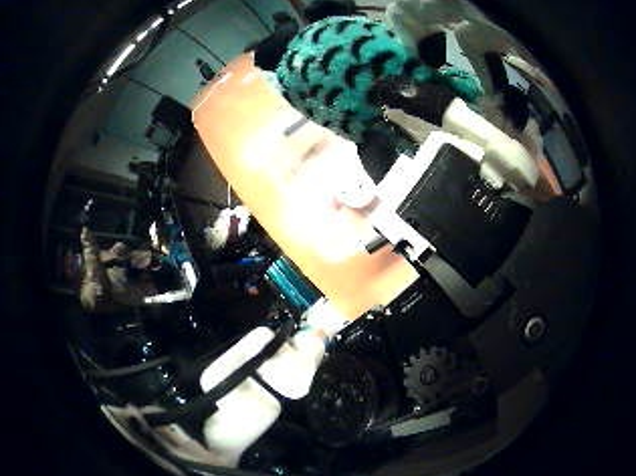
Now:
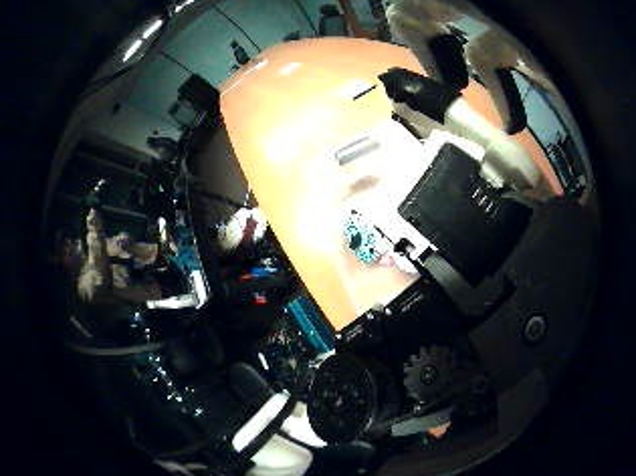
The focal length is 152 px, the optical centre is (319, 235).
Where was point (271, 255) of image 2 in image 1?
[257, 245]
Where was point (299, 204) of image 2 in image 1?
[266, 179]
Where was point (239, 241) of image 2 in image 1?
[225, 238]
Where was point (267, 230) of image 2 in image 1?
[250, 223]
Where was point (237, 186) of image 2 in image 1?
[218, 189]
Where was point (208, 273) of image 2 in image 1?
[197, 258]
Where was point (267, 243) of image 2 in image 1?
[251, 235]
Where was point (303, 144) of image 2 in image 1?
[266, 133]
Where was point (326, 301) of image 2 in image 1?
[297, 254]
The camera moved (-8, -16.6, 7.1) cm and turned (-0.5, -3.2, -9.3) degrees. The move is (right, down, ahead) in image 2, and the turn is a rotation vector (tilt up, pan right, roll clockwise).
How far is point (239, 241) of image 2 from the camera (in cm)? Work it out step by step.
Match in image 1: (225, 238)
Lens distortion: too large to triangulate
Depth ≈ 120.6 cm
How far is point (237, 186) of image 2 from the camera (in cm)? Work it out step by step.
Match in image 1: (218, 189)
Lens distortion: too large to triangulate
Depth ≈ 200.2 cm
